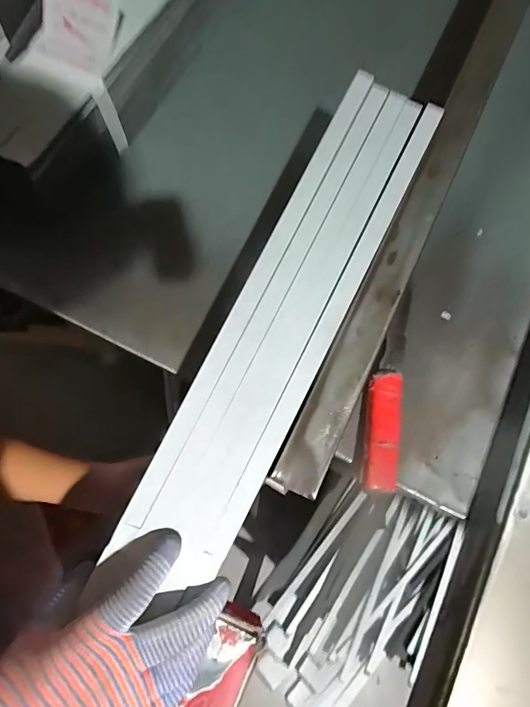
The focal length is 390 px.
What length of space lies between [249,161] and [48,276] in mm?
457

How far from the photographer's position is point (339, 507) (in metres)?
1.065

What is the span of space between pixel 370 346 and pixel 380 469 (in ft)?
0.398

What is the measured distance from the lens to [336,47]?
582mm

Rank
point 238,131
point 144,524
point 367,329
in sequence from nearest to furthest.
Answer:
1. point 144,524
2. point 367,329
3. point 238,131

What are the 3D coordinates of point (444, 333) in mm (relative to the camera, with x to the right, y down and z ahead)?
(194, -21, 419)

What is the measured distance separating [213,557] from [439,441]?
246 mm

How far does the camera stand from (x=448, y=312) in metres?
0.420

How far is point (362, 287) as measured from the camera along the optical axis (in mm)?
338

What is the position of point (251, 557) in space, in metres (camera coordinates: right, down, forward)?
(-0.033, 0.505, 0.956)

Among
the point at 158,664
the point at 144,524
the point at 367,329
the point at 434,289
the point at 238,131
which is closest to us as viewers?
the point at 158,664

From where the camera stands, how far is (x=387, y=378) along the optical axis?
38.2cm

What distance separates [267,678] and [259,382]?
1.088 metres

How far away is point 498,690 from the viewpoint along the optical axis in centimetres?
33.6

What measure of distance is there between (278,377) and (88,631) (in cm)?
20.9

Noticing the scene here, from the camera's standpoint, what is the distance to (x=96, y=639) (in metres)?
0.240

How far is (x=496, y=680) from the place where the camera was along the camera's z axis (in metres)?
0.339

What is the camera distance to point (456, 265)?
0.422 m

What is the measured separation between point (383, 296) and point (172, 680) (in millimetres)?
325

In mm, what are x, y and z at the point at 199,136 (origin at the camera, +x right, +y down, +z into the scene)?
(-102, -338, 604)

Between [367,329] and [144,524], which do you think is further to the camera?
[367,329]

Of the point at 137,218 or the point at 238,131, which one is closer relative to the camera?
the point at 137,218

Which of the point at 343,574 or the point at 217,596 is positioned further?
the point at 343,574
